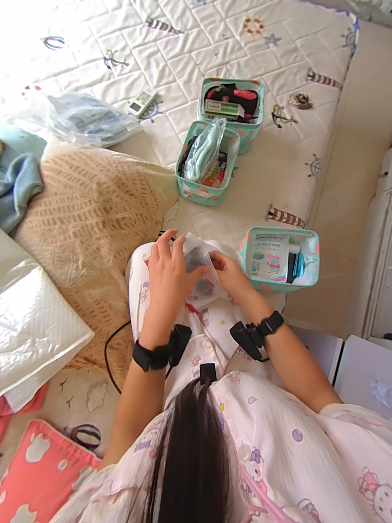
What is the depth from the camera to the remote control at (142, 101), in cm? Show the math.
Edge pixels: (152, 88), (131, 114)
Actual size parallel to the image plane: about 12.6 cm
Size in the image = sqrt((152 - 131)^2 + (114 - 88)^2) = 33 px
Focal length: about 190 px
Distance = focal length * actual size / size in the image = 190 * 12.6 / 33 = 72.5 cm
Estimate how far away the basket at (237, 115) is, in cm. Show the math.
Edge pixels: (239, 79), (239, 155)
Actual size parallel to the image plane: about 26.2 cm
Size in the image = 155 - 79 = 76 px
Distance = focal length * actual size / size in the image = 190 * 26.2 / 76 = 65.5 cm
